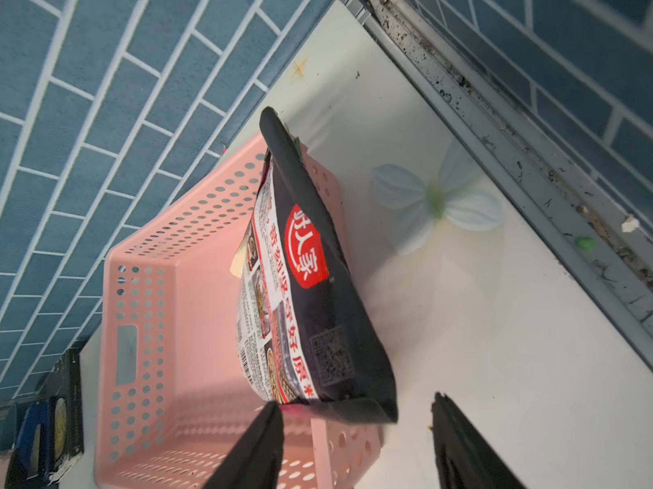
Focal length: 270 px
Q1. How far does the point at (454, 148) lie from the point of view of this shot (cm)? Just the number.
A1. 21.5

Q2. What's the depth to the point at (66, 53) (cm)? Just the number.
A2. 30.8

Q3. How far into the scene is the point at (545, 305), counting from the camera (cm)? Just the number.
A3. 16.3

